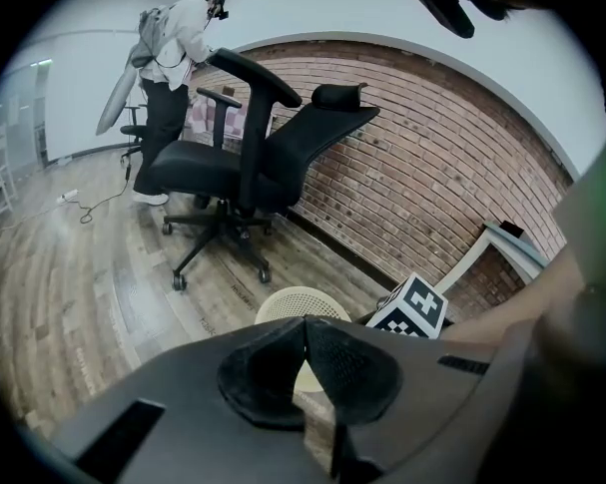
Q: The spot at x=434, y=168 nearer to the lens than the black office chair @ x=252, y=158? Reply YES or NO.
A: NO
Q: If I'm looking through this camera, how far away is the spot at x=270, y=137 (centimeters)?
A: 75.3 cm
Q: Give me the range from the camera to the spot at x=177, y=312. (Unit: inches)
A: 17.4 in
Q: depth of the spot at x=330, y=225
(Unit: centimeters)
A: 109.2 cm
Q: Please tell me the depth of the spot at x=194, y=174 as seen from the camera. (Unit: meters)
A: 0.331 m
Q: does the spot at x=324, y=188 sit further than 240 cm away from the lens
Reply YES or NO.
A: NO
